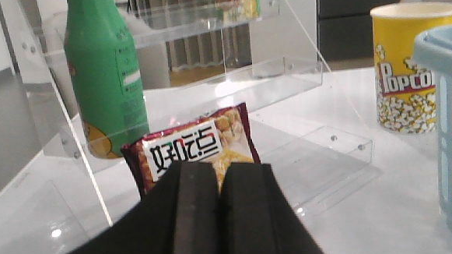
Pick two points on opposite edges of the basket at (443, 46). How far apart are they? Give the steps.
True size ≈ 18.1 cm
Edge pixels: (441, 26), (441, 207)
Size in the image = 207 − 26 = 181 px
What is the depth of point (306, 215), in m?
0.43
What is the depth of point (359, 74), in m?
0.88
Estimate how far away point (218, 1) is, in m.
0.54
